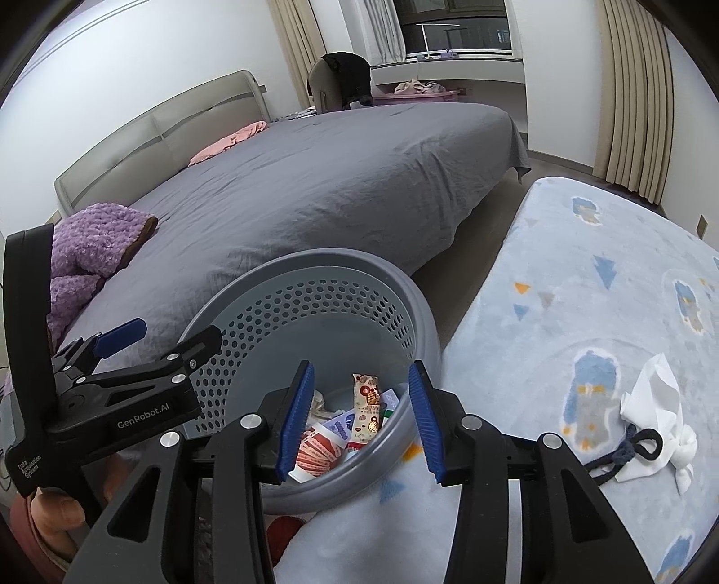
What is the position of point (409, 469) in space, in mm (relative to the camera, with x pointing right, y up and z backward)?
(31, -104, -153)

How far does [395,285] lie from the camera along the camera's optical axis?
0.801 feet

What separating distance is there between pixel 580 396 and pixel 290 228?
0.42 m

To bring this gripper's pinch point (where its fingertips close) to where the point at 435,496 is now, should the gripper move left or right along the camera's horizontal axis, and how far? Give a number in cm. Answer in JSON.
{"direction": "right", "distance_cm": 4.4}

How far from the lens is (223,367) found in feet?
1.01

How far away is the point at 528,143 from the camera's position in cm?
146.2

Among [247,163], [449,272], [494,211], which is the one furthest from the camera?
[494,211]

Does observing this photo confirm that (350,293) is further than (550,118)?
No

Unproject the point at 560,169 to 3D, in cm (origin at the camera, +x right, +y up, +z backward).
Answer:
(135.9, 94.4, -135.0)

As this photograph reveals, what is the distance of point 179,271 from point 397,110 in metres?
1.02

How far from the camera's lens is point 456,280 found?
92.2cm

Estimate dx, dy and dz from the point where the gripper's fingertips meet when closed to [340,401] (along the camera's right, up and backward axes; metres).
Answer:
(-0.036, -0.121, -0.312)

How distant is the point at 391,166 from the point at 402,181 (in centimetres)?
3.9

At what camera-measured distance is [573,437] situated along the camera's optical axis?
13.2cm

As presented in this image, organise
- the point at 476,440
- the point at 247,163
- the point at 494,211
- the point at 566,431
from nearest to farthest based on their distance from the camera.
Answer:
the point at 476,440 < the point at 566,431 < the point at 247,163 < the point at 494,211

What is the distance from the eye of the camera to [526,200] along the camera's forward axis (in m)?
0.34

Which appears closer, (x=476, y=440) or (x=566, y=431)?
(x=476, y=440)

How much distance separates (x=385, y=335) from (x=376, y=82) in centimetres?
275.3

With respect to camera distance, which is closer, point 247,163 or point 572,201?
point 572,201

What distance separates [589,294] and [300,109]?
10.229 feet

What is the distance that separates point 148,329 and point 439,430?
1.273ft

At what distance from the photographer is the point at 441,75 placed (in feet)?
5.35

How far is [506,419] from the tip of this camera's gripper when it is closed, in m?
0.11

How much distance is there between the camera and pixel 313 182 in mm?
462

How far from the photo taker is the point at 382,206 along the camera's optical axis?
1.634 feet

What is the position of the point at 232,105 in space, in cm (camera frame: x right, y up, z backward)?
(-108.0, 168.0, -166.1)

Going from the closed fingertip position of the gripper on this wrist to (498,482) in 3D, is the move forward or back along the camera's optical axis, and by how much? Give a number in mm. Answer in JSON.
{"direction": "back", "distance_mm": 77}
